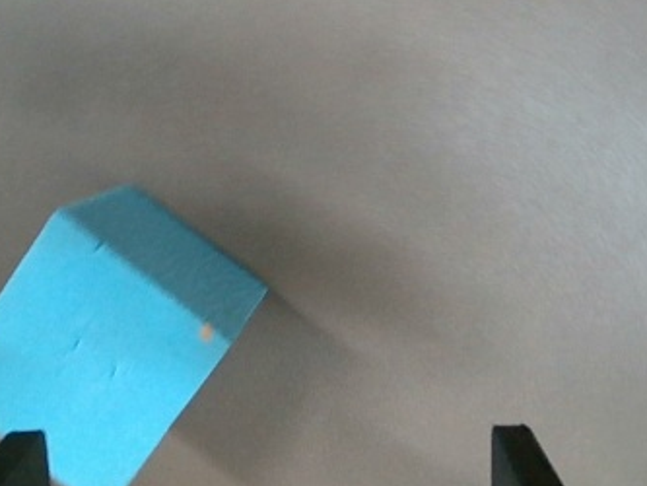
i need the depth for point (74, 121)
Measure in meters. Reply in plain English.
Maybe 0.247 m.

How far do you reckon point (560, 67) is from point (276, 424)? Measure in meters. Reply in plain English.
Approximately 0.149 m.

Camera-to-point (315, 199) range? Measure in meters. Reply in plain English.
Its depth is about 0.244 m.

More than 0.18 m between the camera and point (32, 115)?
yes

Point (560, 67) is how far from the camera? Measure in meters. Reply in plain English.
Somewhere near 0.229 m.

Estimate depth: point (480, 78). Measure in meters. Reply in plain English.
Its depth is about 0.232 m.

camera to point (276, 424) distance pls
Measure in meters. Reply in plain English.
It's roughly 0.261 m from the lens.

